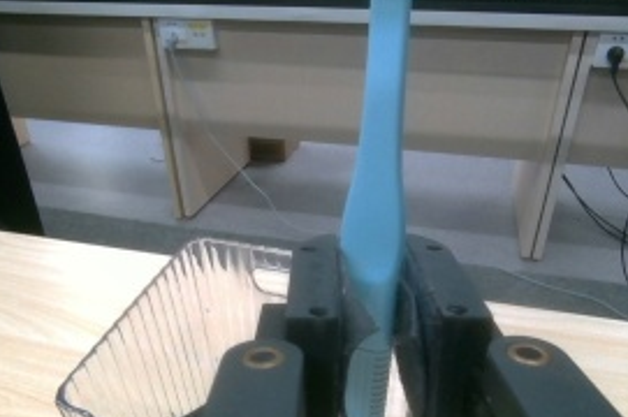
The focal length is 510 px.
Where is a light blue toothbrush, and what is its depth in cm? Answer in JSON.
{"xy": [371, 237], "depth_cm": 9.2}
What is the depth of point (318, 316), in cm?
7.7
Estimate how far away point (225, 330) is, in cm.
23.9
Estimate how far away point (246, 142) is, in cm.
205.1
